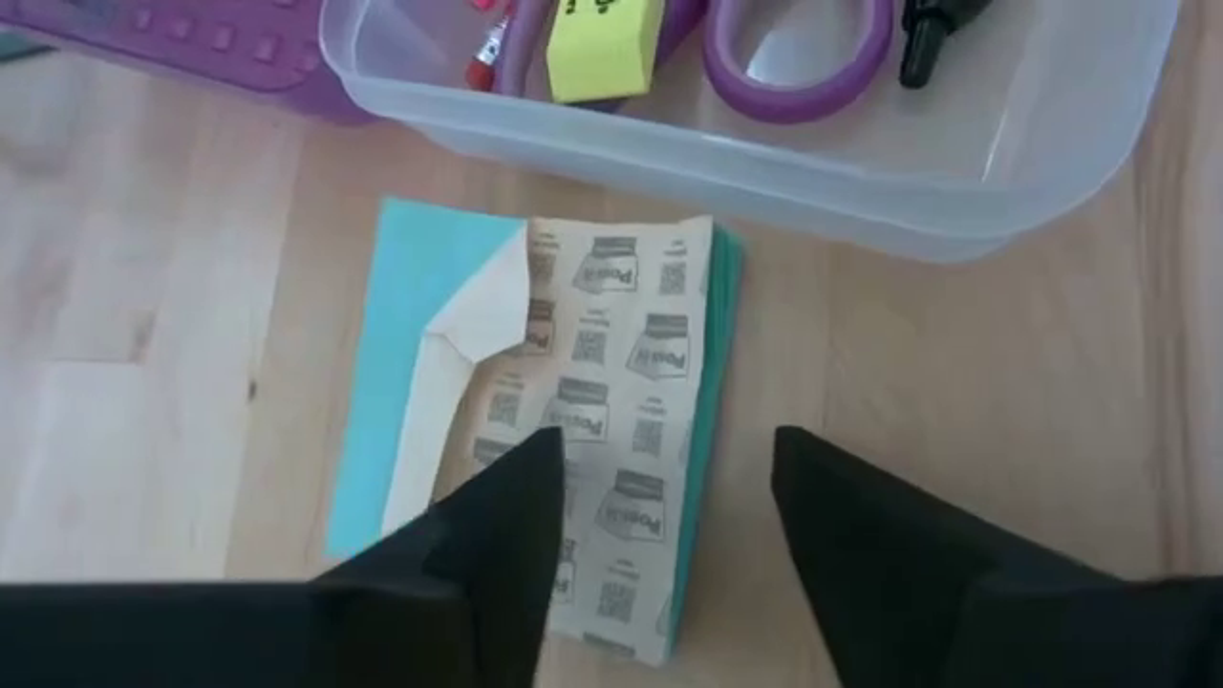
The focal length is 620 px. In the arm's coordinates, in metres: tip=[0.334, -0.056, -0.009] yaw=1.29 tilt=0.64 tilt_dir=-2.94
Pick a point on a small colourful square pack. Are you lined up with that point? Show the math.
Small colourful square pack: pixel (572, 430)
Spot straight below the gripper: (673, 457)
Gap right in the picture: about -0.017 m
Gap up in the picture: about 0.004 m
Picture right, in the arm's axes = (cos(yaw), sin(yaw)) = (cos(1.29), sin(1.29)) = (0.277, 0.961)
Picture up, in the arm's axes = (-sin(yaw), cos(yaw)) = (-0.961, 0.277)
Move = gap right * picture right + gap up * picture up = -0.017 * (0.277, 0.961) + 0.004 * (-0.961, 0.277) = (-0.009, -0.015) m
New position = tip + move = (0.334, -0.056) + (-0.009, -0.015) = (0.325, -0.071) m
Length of the move = sqrt((-0.009)^2 + (-0.015)^2) = 0.017 m
Lined up (within 0.02 m)? 0.017 < 0.02, so yes
